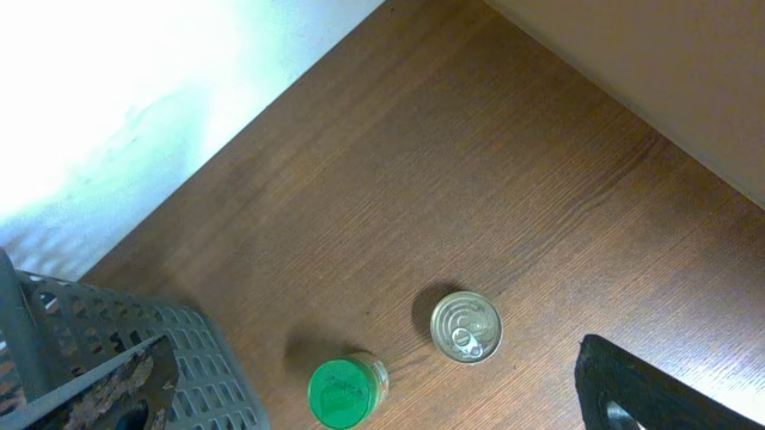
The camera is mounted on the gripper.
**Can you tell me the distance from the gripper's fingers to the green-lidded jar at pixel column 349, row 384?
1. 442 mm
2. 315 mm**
2

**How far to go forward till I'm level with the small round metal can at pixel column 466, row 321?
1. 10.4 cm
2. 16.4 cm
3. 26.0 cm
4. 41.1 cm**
3

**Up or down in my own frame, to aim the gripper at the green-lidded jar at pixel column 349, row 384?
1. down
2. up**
1

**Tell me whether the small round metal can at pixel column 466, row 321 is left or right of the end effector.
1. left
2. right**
2

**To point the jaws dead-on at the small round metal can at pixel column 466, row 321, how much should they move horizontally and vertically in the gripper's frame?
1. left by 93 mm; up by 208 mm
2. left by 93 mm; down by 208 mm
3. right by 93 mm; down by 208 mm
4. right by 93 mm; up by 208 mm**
3

